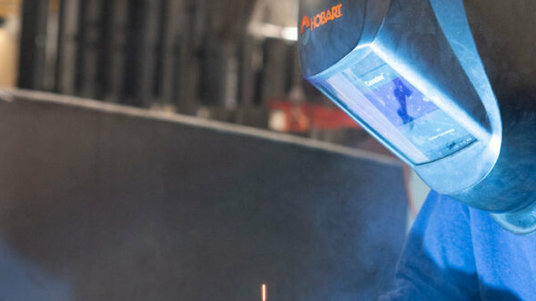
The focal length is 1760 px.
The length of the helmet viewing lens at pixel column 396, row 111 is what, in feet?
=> 0.4 ft.
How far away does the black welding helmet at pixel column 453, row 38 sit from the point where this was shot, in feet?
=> 4.8 ft.
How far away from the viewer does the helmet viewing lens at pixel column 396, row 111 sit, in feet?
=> 5.0 ft.
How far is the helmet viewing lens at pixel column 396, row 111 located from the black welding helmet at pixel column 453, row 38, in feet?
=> 0.3 ft.
